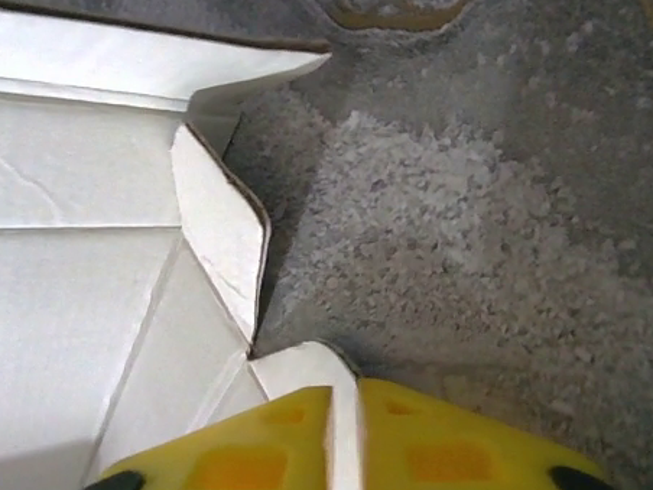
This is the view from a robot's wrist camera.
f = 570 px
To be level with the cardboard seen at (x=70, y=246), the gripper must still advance 3.1 centimeters.
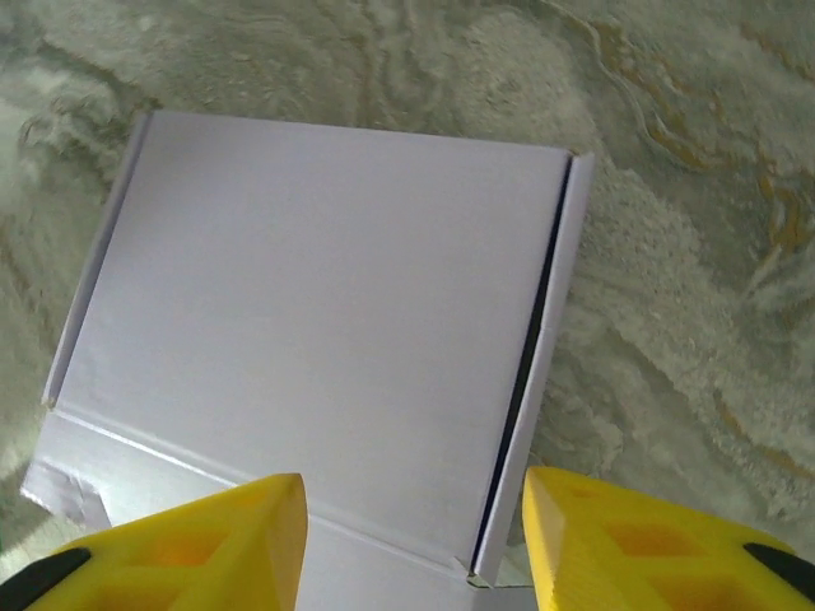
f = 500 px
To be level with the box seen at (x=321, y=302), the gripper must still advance 9.6 centimeters.
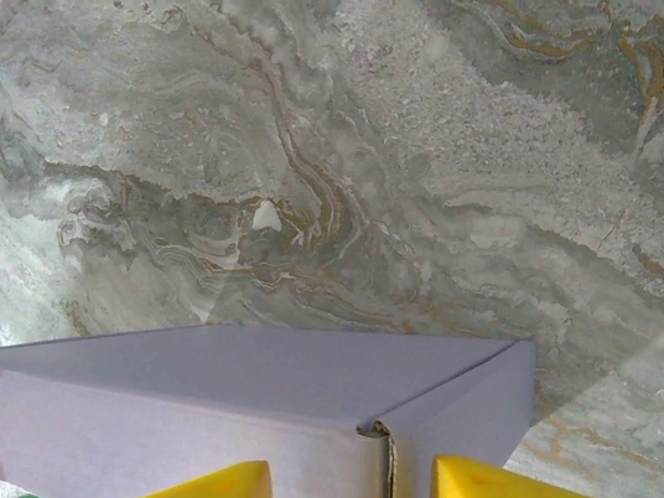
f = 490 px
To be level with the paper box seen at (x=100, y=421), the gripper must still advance 3.8 centimeters.
